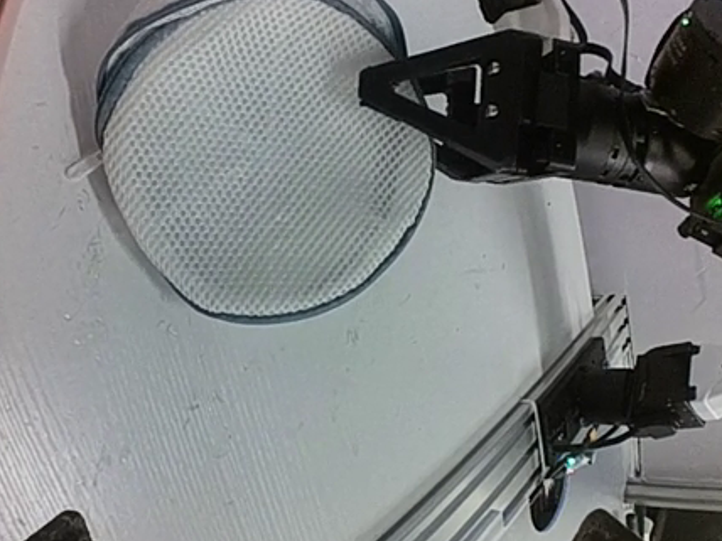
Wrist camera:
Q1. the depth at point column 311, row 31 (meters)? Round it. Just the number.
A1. 0.25

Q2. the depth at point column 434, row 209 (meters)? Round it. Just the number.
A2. 0.44

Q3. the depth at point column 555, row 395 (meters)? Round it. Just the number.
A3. 0.56

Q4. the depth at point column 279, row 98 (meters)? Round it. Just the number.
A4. 0.26

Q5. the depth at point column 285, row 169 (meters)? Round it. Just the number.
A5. 0.27

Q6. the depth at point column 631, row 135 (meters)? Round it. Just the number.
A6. 0.26

